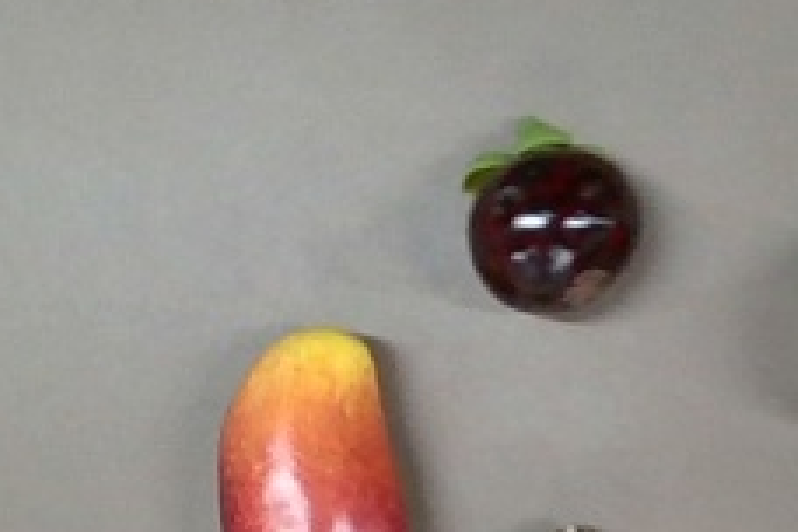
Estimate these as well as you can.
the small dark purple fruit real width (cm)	7
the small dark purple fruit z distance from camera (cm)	46
